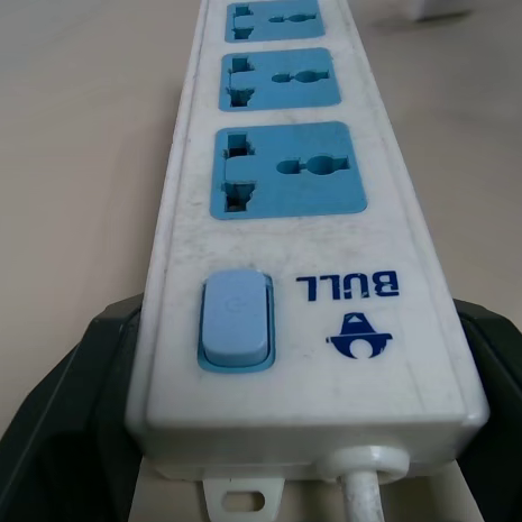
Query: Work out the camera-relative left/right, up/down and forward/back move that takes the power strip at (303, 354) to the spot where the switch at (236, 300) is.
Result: left by 1.1 cm, up by 0.8 cm, forward by 0.3 cm
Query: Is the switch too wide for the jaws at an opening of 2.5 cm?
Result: no
